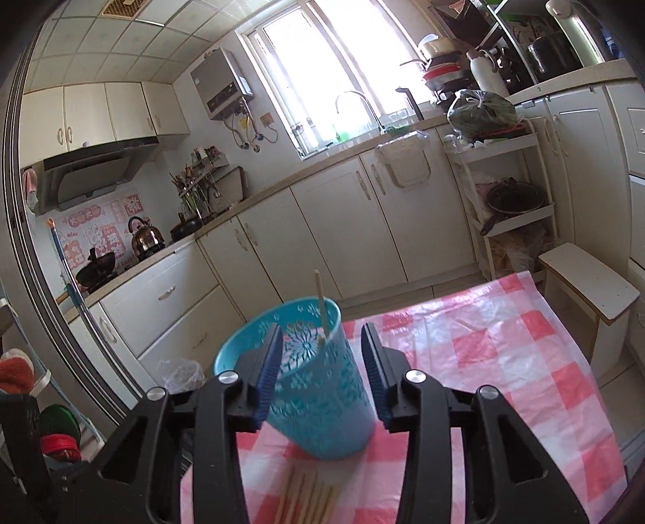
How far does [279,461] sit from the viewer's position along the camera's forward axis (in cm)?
23.9

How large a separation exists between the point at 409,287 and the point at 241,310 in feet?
3.587

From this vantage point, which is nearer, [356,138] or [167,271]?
[167,271]

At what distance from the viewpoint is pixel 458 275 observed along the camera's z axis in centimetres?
111.4

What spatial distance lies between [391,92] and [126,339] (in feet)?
6.873

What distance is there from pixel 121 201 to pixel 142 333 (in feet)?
3.846

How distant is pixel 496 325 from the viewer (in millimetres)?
279

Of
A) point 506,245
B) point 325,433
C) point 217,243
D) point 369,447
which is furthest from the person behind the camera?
point 217,243

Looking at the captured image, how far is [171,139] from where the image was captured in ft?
5.151

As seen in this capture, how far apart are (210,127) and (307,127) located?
82.3cm

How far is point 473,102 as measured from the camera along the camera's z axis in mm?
572

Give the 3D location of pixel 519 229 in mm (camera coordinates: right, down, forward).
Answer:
(788, -160, 749)

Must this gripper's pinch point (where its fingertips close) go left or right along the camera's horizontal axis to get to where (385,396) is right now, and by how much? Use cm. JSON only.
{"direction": "right", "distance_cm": 2.0}

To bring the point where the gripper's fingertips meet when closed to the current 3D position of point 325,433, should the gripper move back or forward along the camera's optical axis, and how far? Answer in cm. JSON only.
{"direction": "forward", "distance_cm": 6.5}

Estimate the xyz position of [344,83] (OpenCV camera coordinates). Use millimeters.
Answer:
(147, -1281, 1342)

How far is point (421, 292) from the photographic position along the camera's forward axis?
1202 millimetres

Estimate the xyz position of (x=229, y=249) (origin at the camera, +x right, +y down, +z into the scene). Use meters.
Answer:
(-0.564, -0.123, 1.422)

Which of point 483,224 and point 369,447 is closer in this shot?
point 369,447

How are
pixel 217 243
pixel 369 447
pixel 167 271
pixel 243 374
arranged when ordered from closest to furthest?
pixel 243 374 → pixel 369 447 → pixel 167 271 → pixel 217 243

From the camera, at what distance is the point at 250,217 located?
1288 mm

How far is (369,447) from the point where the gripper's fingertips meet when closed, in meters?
0.192

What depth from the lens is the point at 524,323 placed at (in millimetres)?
250

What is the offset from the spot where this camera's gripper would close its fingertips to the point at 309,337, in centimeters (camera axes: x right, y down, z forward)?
(-1.6, 4.2, 14.9)

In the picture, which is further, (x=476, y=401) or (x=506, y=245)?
(x=506, y=245)

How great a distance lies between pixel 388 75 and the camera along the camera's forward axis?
1237 millimetres

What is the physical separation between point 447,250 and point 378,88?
3.822ft

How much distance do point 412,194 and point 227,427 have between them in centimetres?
110.9
